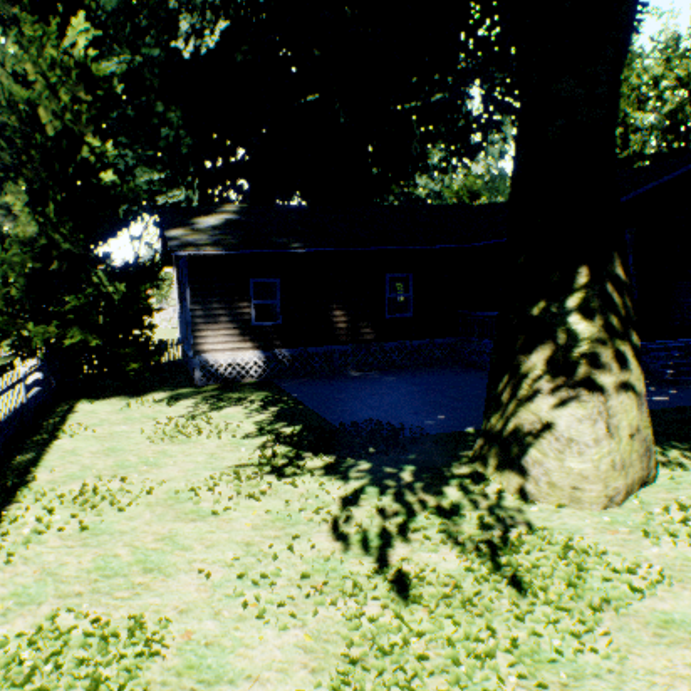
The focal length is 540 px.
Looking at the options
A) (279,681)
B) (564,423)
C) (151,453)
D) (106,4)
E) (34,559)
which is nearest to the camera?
(279,681)

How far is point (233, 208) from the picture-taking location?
2225cm

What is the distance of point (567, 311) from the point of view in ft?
27.3

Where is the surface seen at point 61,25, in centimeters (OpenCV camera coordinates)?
(-824, -918, 1512)

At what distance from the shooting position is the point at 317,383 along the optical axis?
59.0 feet

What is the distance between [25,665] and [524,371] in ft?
24.6

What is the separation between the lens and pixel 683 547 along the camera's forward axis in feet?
21.9

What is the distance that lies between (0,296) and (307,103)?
36.3 metres

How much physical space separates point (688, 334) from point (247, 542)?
19.4 m

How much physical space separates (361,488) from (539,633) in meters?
3.87

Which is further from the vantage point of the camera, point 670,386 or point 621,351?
point 670,386

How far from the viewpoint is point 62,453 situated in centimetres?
1033

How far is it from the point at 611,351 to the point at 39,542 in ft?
27.6

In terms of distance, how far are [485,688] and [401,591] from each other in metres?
1.51

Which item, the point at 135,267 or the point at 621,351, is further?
the point at 135,267

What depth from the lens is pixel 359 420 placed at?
42.3 feet

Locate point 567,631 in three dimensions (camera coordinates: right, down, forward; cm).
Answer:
(197, 259, 498)

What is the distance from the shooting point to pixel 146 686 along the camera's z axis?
13.3ft

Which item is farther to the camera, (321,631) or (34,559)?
(34,559)

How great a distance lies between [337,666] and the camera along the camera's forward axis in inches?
174

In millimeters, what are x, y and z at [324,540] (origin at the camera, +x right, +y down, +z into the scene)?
(-289, 2492, 6683)

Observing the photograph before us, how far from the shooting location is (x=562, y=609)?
5.31 meters

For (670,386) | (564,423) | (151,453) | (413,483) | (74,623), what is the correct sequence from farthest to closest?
(670,386), (151,453), (413,483), (564,423), (74,623)
